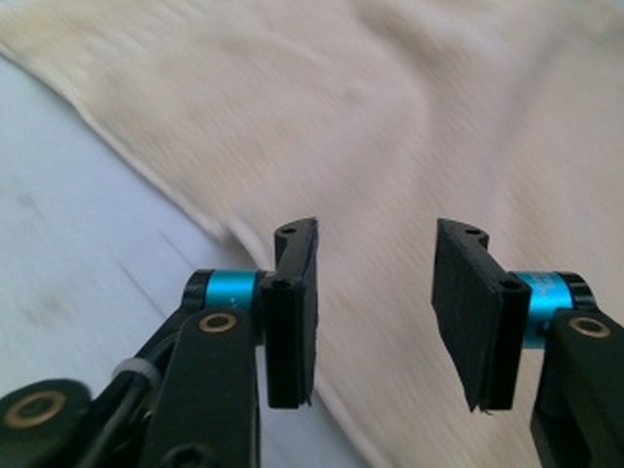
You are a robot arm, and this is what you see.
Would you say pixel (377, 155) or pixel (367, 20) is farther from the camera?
pixel (367, 20)

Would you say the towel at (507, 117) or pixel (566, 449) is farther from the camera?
towel at (507, 117)

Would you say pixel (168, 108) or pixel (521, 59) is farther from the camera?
pixel (521, 59)

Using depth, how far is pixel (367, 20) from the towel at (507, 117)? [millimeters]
118

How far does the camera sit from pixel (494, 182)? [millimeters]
205

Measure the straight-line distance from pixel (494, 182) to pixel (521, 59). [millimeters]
119

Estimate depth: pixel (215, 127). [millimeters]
217

